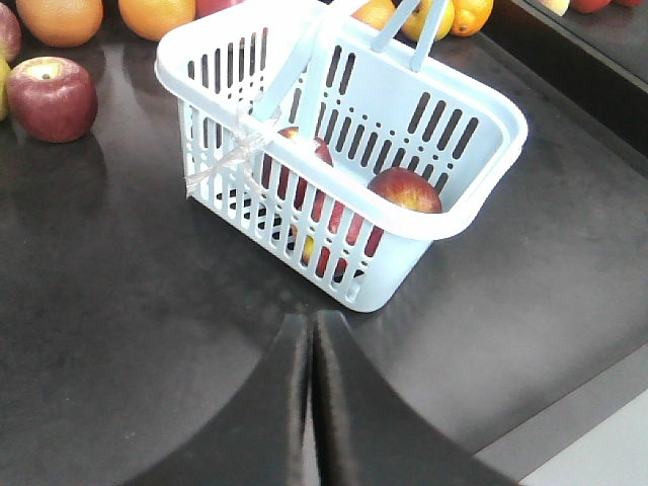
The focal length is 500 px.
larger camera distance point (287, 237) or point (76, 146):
Point (76, 146).
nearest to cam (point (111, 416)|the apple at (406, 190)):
Point (111, 416).
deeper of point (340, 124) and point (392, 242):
Point (340, 124).
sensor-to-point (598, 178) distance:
63 cm.
